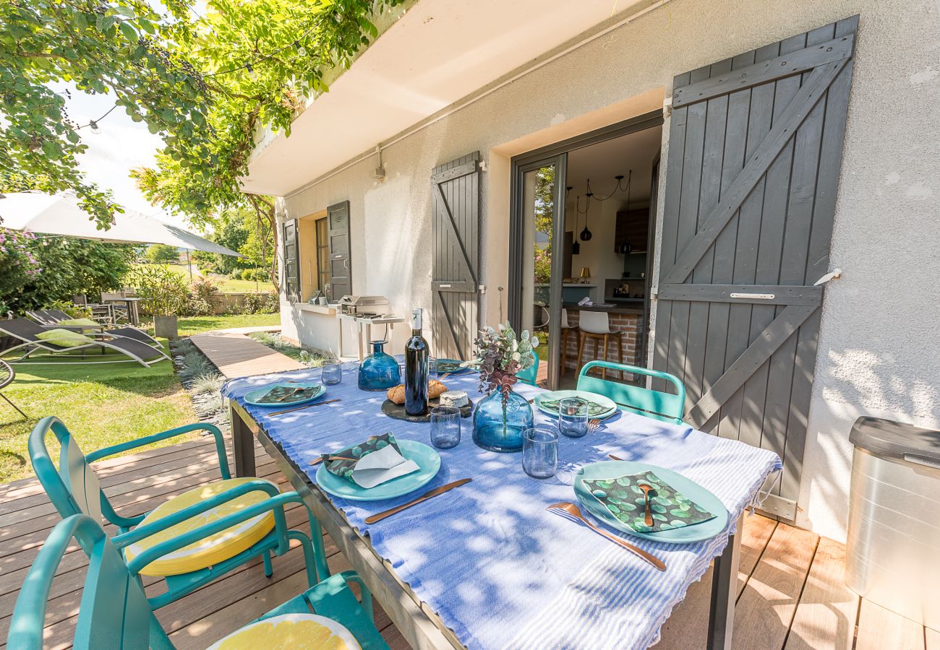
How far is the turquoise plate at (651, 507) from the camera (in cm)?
82.7
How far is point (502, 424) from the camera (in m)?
1.118
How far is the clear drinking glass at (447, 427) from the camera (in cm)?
110.2
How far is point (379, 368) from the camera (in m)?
1.680
